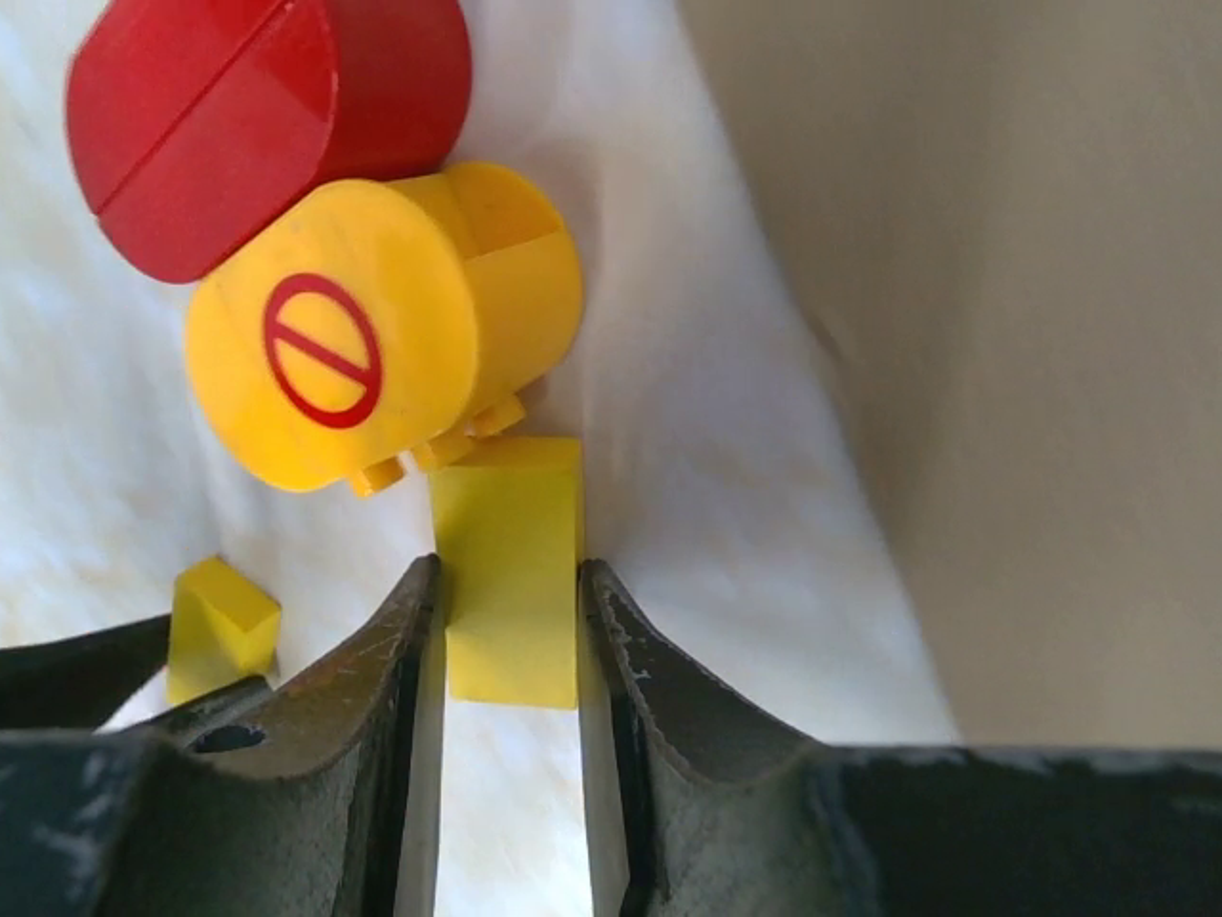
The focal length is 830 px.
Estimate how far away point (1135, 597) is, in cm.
10.9
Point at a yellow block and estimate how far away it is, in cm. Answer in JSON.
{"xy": [222, 612], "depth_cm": 20.1}
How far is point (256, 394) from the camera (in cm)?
13.4
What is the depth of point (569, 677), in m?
0.147
